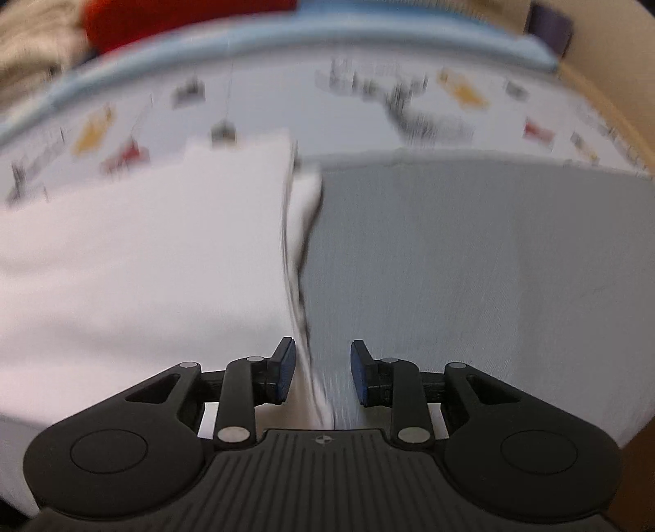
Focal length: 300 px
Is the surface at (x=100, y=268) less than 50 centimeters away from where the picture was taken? Yes.
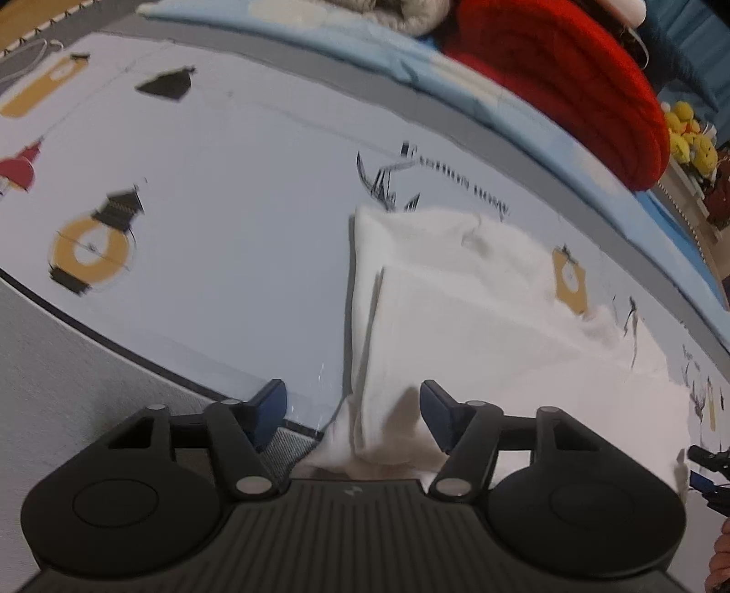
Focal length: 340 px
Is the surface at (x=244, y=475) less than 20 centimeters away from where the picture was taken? Yes.
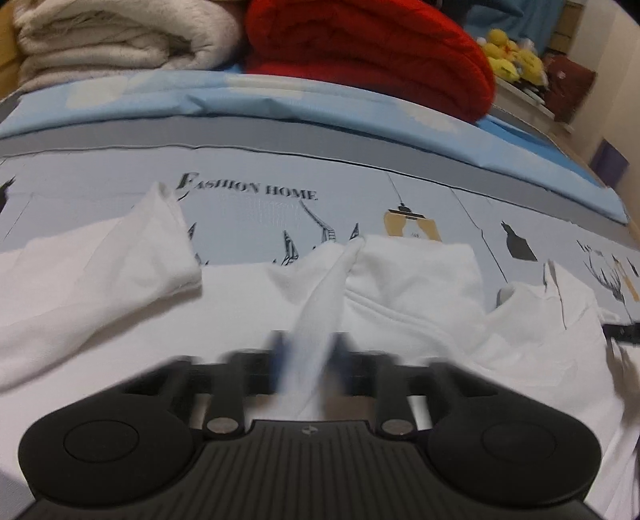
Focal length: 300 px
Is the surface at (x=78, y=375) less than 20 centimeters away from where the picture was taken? Yes.
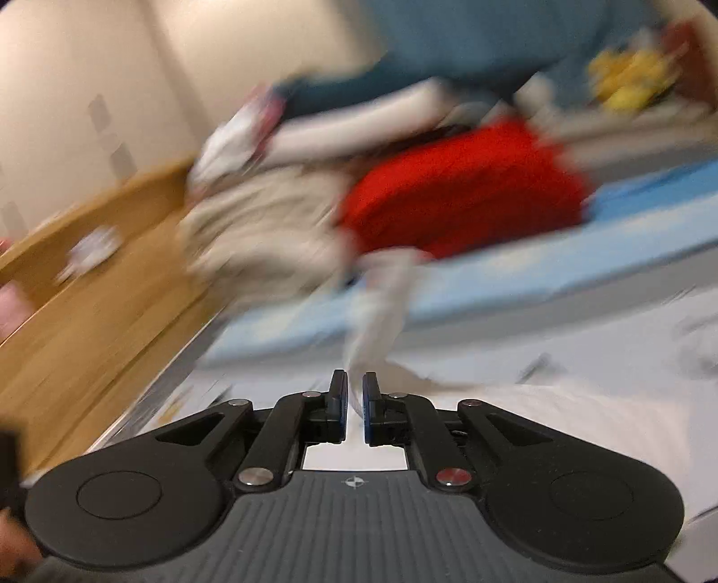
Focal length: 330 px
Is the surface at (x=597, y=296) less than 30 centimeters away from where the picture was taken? No.
